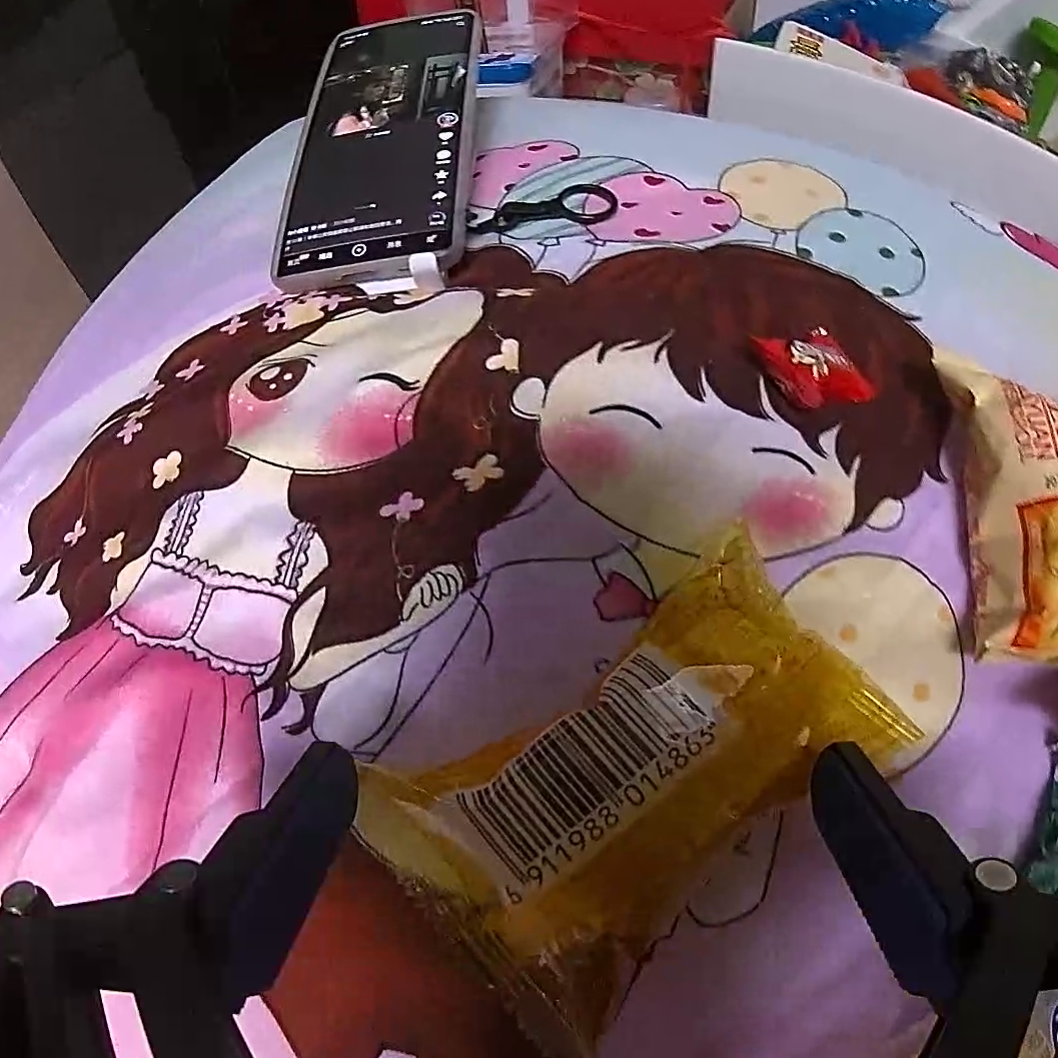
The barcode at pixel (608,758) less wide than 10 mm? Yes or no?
no
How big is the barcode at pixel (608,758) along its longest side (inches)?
roughly 2.3 in
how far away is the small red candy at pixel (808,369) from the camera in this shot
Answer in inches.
roughly 6.3 in
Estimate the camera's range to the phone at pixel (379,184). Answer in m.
roughly 0.194 m
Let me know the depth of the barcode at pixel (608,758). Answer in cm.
roughly 13.5 cm
